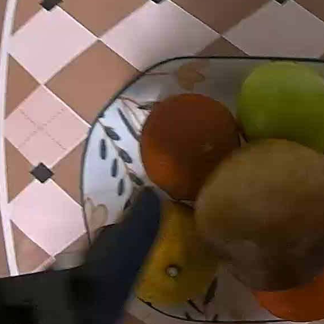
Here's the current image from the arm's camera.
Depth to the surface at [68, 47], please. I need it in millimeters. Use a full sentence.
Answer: In this image, the depth of the surface at [68, 47] is roughly 231 millimeters.
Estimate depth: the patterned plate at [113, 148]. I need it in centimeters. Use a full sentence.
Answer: From the viewpoint of this photo, the patterned plate at [113, 148] is 20.9 centimeters away.
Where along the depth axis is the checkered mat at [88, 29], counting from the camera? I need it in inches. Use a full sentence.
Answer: The distance between the lens and the checkered mat at [88, 29] is 9.0 inches.
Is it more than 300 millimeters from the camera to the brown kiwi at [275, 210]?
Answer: No.
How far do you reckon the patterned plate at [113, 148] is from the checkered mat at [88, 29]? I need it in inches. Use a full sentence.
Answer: The patterned plate at [113, 148] and the checkered mat at [88, 29] are 3.4 inches apart.
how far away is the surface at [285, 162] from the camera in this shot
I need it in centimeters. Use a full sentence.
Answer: In this image, the depth of the surface at [285, 162] is roughly 12.0 centimeters.
